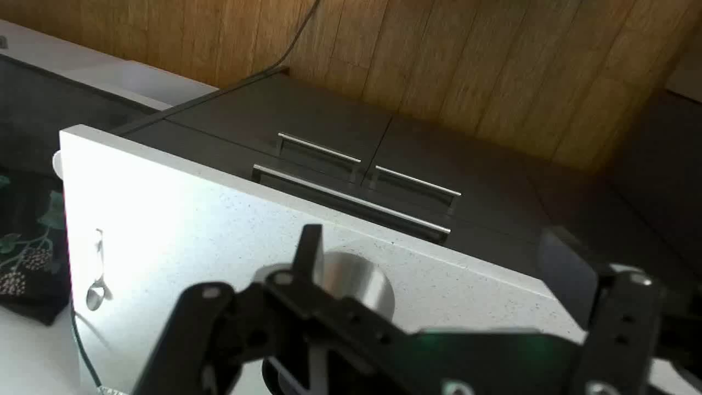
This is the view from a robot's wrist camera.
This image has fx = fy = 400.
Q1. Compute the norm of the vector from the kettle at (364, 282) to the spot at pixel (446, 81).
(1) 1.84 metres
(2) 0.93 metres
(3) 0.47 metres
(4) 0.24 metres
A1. (2)

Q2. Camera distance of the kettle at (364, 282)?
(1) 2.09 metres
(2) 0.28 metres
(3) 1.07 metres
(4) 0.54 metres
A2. (4)

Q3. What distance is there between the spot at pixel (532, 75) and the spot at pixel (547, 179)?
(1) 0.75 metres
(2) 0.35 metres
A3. (2)

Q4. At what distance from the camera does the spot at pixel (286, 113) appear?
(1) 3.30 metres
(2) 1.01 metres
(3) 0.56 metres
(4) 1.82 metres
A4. (2)

